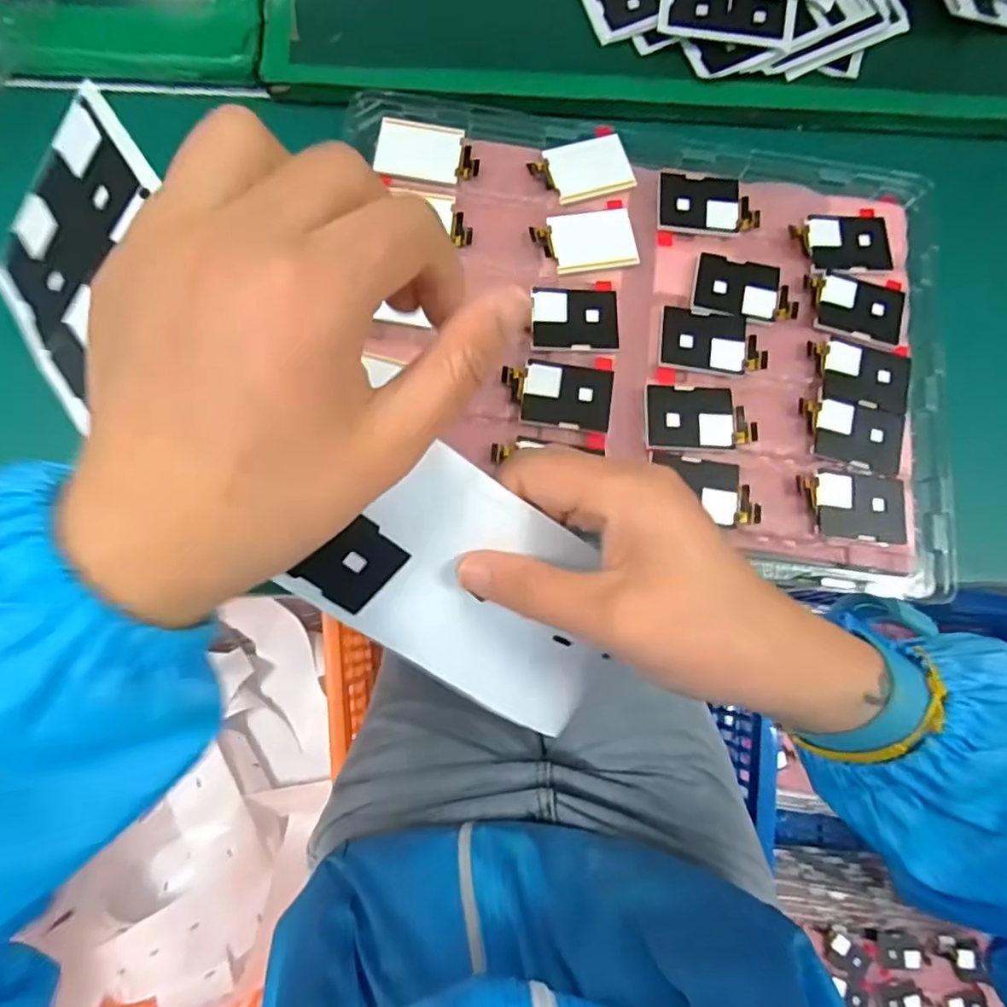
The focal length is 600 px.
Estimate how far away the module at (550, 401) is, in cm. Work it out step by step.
Endpoints: (500, 379), (612, 396)
Physical size ≈ 5.9 cm
Apparent size = √((612 − 500)² + (396 − 379)²) = 113 px
Depth = focal length × physical size / apparent size = 600 × 5.9 / 113 = 31.3 cm
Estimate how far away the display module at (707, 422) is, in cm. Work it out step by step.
Endpoints: (645, 426), (757, 426)
Physical size ≈ 5.9 cm
Apparent size = 757 − 645 = 112 px
Depth = focal length × physical size / apparent size = 600 × 5.9 / 112 = 31.6 cm
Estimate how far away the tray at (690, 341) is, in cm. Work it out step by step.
Endpoints: (348, 137), (931, 220)
Physical size ≈ 32.6 cm
Apparent size = √((931 − 348)² + (220 − 137)²) = 589 px
Depth = focal length × physical size / apparent size = 600 × 32.6 / 589 = 33.2 cm
